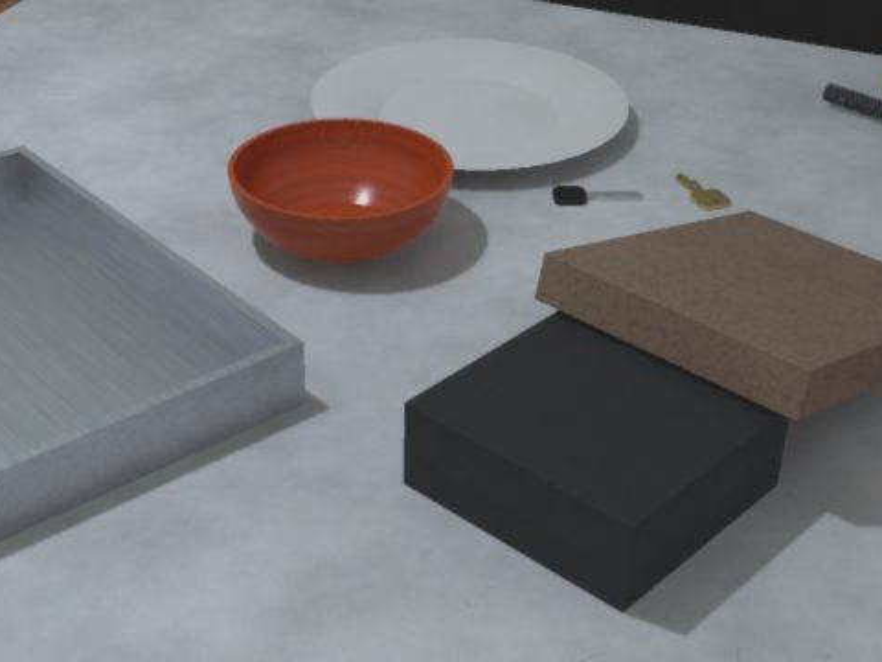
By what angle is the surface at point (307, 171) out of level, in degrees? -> 53
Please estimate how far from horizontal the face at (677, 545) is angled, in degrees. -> 90
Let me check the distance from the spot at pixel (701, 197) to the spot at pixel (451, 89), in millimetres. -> 193
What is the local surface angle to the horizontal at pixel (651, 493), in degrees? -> 0
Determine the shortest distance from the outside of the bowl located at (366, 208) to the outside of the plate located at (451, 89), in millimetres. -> 19
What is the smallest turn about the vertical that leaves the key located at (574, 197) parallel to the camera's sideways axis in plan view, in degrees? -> 3
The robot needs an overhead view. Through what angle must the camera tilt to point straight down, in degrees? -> 58
